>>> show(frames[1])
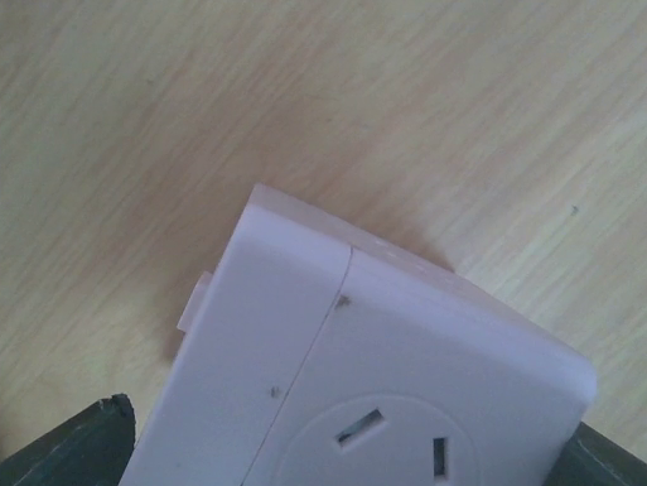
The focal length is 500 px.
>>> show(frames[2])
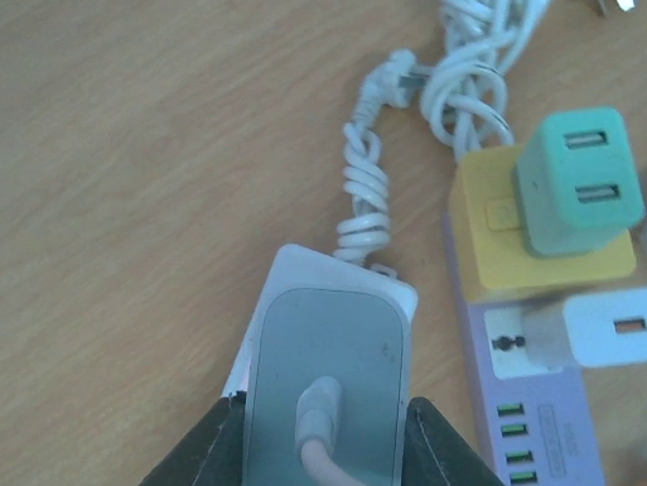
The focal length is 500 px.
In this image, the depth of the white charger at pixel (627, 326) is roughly 19.4 centimeters.
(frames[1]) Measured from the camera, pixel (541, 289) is 13.1 centimeters away.
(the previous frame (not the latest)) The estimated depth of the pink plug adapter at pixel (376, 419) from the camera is 7.4 centimeters.
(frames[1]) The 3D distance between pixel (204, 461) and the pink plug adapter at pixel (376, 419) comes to 2.6 centimeters.
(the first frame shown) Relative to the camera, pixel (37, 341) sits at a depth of 12.3 centimeters.
